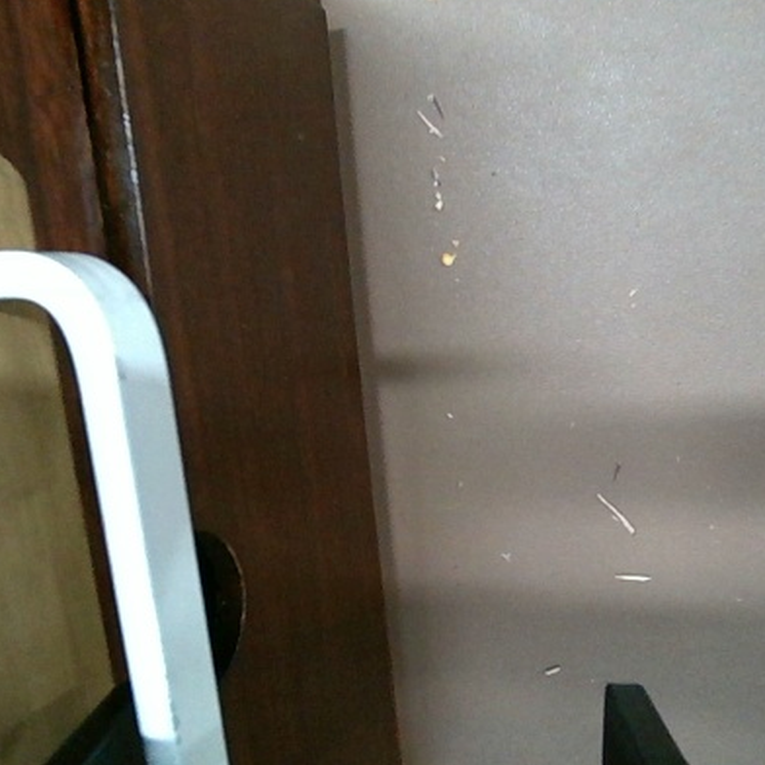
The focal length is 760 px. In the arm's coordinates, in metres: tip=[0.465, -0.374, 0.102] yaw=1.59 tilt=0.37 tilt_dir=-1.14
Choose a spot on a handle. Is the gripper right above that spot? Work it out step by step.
Handle: pixel (123, 525)
Where the gripper would land: (507, 523)
Gap right in the picture ≈ -0.024 m
Gap up in the picture ≈ 0.055 m
Picture right, in the arm's axes = (cos(yaw), sin(yaw)) = (cos(1.59), sin(1.59)) = (-0.019, 1.000)
Picture up, in the arm's axes = (-sin(yaw), cos(yaw)) = (-1.000, -0.019)
Move = gap right × picture right + gap up × picture up = -0.024 × (-0.019, 1.000) + 0.055 × (-1.000, -0.019) = (-0.055, -0.025) m
Goal = tip + move = (0.465, -0.374) + (-0.055, -0.025) = (0.410, -0.399) m
Length of the move = √((-0.055)² + (-0.025)²) = 0.060 m
Lined up (within 0.02 m)? 0.060 ≥ 0.02, so no
